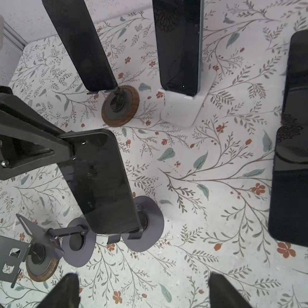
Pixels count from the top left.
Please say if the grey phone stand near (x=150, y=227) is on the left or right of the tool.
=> Right
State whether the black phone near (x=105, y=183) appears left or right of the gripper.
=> Left
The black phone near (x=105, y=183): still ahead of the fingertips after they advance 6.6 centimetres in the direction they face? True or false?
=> True
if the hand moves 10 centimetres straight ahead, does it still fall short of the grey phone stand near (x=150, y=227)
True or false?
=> True
